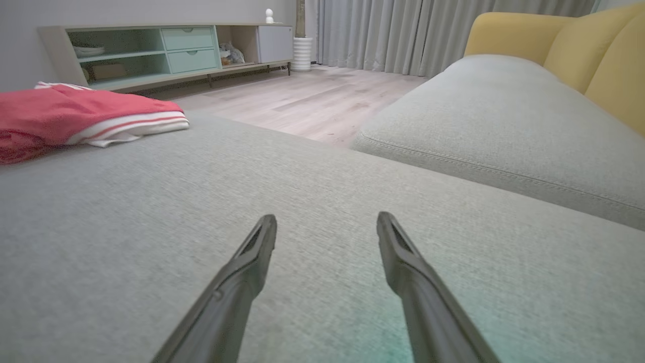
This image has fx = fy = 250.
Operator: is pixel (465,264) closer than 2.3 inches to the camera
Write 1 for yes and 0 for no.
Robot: 0
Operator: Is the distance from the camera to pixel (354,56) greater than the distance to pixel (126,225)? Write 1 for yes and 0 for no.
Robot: 1
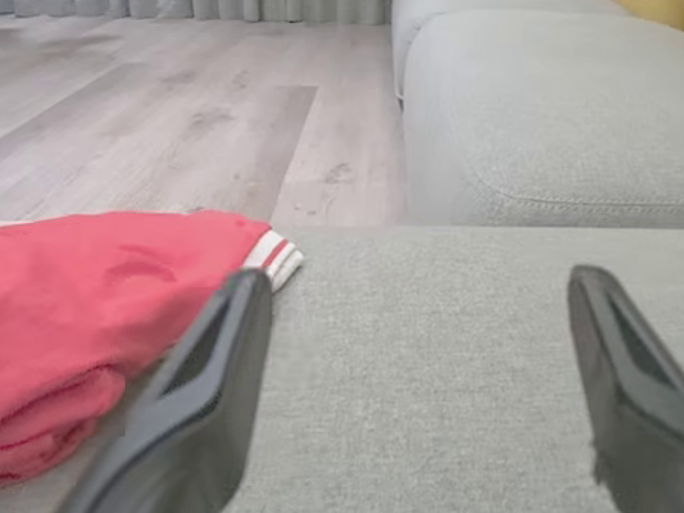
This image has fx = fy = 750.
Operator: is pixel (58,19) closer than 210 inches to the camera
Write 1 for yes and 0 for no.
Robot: 1
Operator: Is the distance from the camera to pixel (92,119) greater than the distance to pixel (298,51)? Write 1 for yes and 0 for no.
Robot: 0
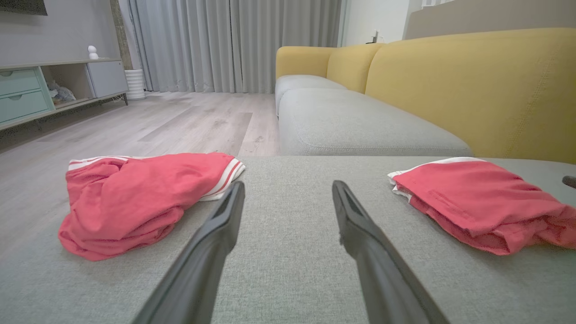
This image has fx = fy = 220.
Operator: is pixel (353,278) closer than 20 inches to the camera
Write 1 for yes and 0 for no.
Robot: 1
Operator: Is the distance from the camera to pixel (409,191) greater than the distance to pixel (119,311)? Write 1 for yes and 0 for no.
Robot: 1
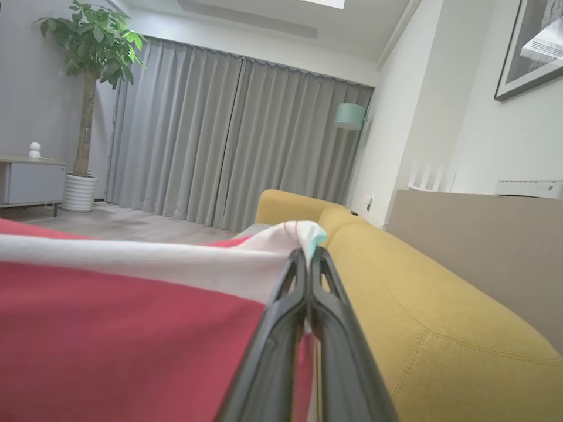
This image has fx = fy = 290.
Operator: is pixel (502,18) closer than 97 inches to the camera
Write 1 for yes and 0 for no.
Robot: 1
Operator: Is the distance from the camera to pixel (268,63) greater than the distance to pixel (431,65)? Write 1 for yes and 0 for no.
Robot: 1
